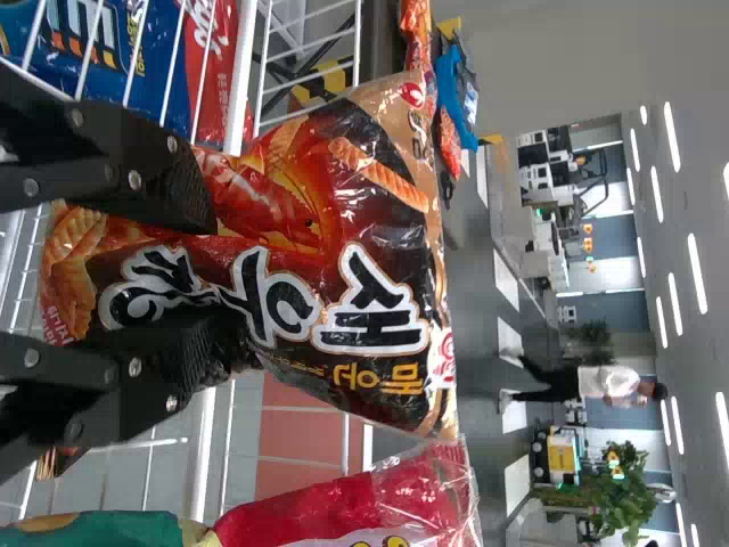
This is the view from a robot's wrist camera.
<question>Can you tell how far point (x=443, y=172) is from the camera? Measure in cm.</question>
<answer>Approx. 144.8 centimeters</answer>
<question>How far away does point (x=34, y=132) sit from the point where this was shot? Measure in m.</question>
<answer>Approx. 0.103 meters</answer>
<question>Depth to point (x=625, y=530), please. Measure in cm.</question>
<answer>Approx. 588.9 centimeters</answer>
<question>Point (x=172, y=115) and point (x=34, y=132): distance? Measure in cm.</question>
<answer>Approx. 22.9 centimeters</answer>
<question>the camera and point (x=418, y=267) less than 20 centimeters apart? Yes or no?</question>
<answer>Yes</answer>
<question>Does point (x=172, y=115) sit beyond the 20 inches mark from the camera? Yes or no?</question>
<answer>No</answer>
